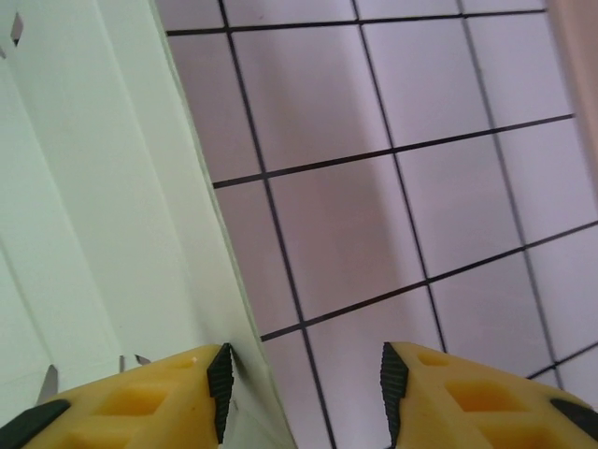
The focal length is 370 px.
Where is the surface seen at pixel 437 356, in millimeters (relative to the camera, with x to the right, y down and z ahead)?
(30, 28, 80)

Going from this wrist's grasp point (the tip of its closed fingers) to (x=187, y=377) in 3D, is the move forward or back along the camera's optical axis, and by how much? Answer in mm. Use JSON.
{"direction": "back", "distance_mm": 20}

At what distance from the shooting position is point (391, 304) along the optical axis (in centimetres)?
25.9

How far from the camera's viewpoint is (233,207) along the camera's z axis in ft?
0.761

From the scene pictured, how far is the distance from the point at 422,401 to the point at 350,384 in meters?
0.192

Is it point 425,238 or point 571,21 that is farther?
point 571,21

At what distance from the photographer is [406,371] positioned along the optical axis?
0.251 feet

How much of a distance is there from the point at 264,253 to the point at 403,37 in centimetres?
19.9

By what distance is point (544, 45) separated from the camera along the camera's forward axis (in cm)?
33.1

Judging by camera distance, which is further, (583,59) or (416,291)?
(583,59)

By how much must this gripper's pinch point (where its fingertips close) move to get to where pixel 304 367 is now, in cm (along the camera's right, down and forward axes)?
(0.1, 5.5, 14.3)

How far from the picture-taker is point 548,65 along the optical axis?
12.99 inches

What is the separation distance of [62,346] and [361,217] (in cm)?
19.4

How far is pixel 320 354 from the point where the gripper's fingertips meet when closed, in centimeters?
15.5

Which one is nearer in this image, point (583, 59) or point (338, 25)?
point (338, 25)

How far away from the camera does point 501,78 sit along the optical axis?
0.311m

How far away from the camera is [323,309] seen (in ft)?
0.801

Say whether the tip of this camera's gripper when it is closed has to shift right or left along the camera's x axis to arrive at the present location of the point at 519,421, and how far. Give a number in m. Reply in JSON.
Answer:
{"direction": "right", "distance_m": 0.032}

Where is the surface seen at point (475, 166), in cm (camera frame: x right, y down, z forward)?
(14.1, -5.0, 29.4)

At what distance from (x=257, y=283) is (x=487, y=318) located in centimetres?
18.3

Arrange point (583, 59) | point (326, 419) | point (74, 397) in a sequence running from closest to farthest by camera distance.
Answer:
1. point (74, 397)
2. point (326, 419)
3. point (583, 59)

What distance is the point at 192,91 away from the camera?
0.231 metres

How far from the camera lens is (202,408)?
0.074 meters

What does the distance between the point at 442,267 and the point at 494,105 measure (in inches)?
5.78

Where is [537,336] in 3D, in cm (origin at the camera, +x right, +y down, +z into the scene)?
(19.5, 8.8, 29.8)

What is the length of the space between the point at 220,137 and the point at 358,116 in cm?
10.1

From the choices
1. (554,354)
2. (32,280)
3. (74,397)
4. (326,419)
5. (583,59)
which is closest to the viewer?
(74,397)
